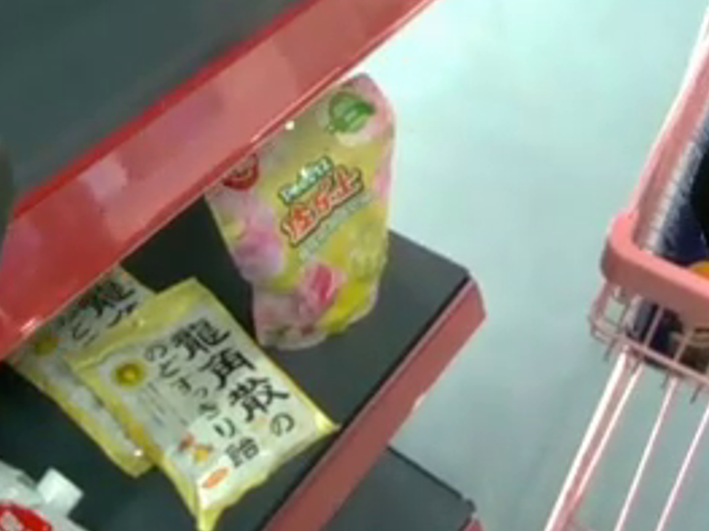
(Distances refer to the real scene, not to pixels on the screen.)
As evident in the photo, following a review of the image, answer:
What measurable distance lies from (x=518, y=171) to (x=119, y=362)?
1.104m

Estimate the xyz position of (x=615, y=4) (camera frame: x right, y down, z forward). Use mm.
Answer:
(605, -608, 2059)

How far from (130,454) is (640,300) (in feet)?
1.292

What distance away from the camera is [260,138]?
14.64 inches

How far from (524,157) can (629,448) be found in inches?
24.65

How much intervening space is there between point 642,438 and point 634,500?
0.337 feet

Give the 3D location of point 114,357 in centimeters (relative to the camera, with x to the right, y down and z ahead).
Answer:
(-19.9, 7.6, 72.5)

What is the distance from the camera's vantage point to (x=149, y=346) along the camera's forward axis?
73.4 cm

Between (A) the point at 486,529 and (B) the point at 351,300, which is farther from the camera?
(A) the point at 486,529

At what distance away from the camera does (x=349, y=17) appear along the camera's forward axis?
39.3cm

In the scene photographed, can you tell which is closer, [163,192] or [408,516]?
[163,192]

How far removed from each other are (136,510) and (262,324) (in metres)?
0.180

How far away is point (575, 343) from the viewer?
4.612ft

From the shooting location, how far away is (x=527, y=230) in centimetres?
156.8

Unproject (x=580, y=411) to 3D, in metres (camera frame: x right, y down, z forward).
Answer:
(0.328, 0.212, 1.329)

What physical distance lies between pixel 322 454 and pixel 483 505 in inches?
22.84

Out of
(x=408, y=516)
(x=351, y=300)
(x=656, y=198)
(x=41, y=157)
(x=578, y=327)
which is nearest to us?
(x=41, y=157)

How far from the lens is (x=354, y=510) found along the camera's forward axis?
1079mm

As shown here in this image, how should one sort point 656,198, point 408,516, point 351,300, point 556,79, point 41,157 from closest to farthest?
point 41,157 < point 656,198 < point 351,300 < point 408,516 < point 556,79

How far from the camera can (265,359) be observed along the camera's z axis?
0.734 m

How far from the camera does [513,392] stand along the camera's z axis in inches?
52.87

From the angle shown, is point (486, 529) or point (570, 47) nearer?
point (486, 529)

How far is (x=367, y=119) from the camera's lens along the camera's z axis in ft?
2.299
